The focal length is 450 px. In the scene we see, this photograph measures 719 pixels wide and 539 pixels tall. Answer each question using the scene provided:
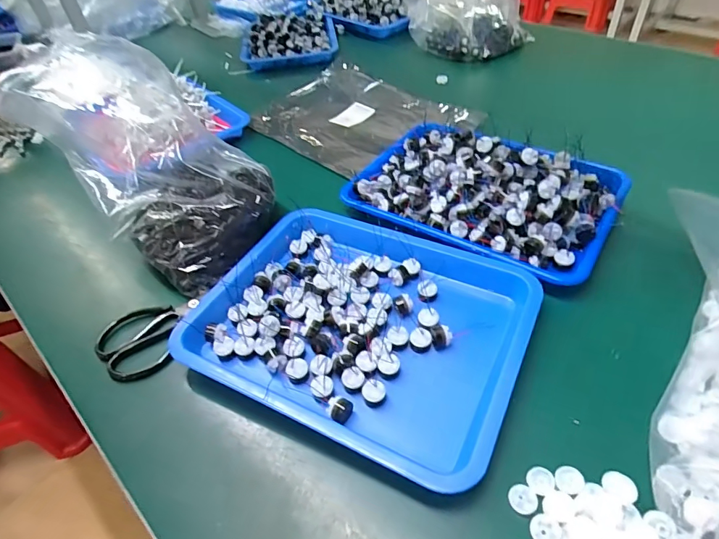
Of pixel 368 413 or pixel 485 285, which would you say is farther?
pixel 485 285

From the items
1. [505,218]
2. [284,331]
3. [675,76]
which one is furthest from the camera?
[675,76]

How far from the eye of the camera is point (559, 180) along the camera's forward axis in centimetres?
57.0

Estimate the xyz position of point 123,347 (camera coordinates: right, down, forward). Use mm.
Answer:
(-260, 86, 494)

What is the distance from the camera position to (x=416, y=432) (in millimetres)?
412

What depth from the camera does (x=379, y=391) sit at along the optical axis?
0.419 meters

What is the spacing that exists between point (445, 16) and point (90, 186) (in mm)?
868

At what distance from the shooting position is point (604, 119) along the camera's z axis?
3.447ft

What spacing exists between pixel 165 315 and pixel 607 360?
48.3 cm

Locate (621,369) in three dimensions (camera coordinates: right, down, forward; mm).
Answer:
(255, 98, 436)

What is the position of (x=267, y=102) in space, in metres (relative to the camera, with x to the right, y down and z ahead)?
(-0.193, -0.349, 0.939)

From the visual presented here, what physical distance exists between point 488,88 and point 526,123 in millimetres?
127

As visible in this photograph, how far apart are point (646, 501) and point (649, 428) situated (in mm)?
66

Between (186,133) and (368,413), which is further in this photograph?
(186,133)

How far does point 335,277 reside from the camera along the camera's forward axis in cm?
53.0

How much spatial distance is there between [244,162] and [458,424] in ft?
1.344

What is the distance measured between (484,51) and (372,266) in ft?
2.345

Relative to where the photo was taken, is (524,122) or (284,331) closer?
(284,331)

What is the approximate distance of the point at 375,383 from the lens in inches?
16.65

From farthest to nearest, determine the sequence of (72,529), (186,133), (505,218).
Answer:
(72,529)
(186,133)
(505,218)

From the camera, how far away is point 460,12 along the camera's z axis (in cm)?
100.2

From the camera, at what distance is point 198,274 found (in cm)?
54.3

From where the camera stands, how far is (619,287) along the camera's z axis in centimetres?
52.2
